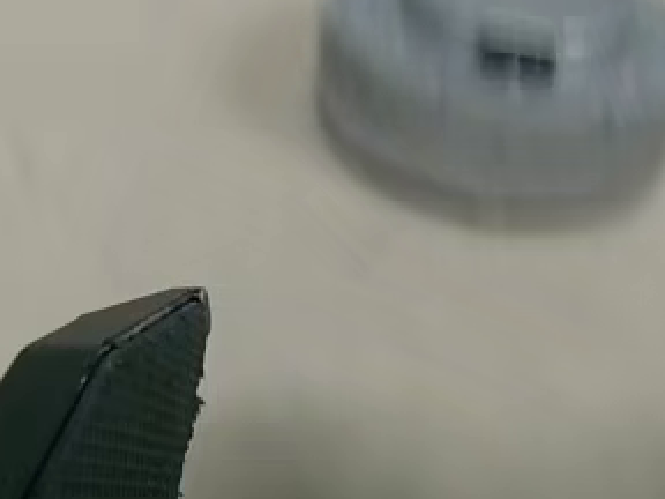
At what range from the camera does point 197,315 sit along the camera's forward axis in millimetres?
101

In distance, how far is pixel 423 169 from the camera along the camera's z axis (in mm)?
209

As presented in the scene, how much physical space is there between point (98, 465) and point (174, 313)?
23mm

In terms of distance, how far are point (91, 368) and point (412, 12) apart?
0.154m

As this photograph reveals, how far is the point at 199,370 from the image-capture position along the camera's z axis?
0.336 ft

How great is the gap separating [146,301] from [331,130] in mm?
133

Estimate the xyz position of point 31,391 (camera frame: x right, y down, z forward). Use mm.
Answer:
(-23, 11, 74)

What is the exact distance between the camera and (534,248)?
0.198 metres

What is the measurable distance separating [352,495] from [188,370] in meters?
0.055

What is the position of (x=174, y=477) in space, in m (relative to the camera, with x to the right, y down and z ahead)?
(-0.015, 0.022, 0.091)

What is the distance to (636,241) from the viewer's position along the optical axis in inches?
7.85

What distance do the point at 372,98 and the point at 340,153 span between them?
1.8 centimetres

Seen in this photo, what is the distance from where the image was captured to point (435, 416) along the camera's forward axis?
160 millimetres

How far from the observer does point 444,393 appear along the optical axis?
0.542ft

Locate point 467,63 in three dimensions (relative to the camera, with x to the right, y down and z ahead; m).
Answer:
(0.031, -0.042, 0.202)

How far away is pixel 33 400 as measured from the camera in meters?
0.073

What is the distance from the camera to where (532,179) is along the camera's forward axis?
205 millimetres
